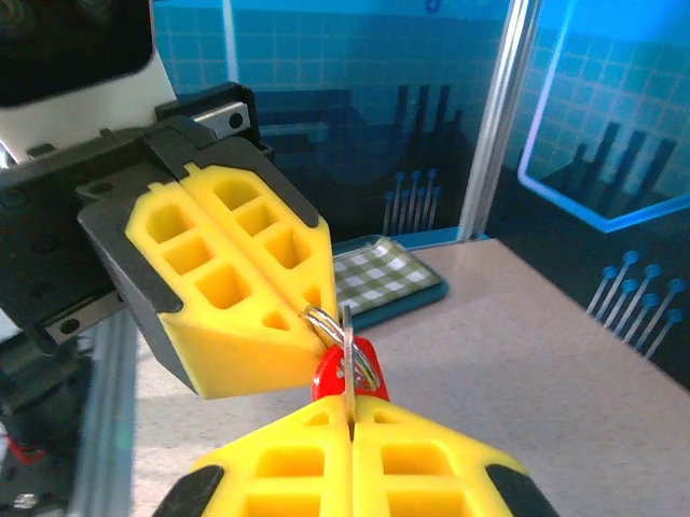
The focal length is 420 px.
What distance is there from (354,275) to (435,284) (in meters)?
0.142

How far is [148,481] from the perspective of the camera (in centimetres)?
43.1

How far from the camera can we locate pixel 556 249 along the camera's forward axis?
759 millimetres

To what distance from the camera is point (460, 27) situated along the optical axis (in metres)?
0.718

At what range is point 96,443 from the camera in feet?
1.516

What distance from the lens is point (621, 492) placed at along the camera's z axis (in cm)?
45.2

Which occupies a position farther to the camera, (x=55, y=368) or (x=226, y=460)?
(x=55, y=368)

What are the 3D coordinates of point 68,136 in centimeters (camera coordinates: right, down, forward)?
(-8.3, -3.8, 12.5)

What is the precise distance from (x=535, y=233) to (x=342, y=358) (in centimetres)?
79.5

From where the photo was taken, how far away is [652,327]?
0.612 m

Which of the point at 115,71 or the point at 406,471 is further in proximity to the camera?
the point at 115,71

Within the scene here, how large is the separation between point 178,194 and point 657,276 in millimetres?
691

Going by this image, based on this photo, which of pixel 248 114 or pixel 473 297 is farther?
pixel 473 297

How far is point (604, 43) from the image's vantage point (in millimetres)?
625

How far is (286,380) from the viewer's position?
106mm

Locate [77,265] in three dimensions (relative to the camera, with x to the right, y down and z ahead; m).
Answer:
(-0.082, 0.001, 0.127)

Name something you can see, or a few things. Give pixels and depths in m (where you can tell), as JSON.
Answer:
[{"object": "keyring", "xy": [329, 326]}, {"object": "flat grey key", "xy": [347, 350], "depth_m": 0.092}, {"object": "red tag", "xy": [361, 372]}, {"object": "green-checked cloth", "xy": [388, 275], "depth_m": 0.757}]

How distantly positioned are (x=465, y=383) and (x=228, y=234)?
525mm
